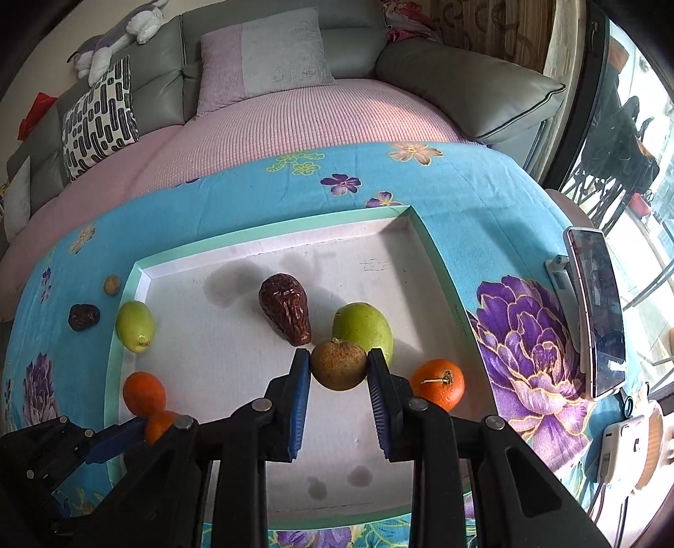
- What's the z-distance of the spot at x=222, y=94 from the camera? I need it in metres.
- 0.503 metres
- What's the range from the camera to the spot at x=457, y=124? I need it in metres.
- 0.398 metres
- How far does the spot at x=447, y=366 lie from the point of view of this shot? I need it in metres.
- 0.143 metres
